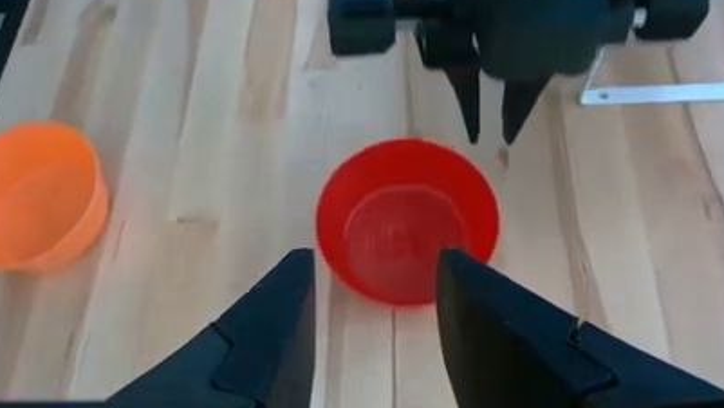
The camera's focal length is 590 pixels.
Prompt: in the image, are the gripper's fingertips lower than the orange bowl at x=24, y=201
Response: yes

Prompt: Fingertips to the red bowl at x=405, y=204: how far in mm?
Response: 328 millimetres

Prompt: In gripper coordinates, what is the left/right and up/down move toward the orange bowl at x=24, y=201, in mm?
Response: 258 millimetres left, then 125 millimetres down

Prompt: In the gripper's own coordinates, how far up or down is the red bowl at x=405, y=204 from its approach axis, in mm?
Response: 114 millimetres down

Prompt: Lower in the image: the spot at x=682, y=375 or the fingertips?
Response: the spot at x=682, y=375

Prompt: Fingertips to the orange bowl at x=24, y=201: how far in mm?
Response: 444 millimetres

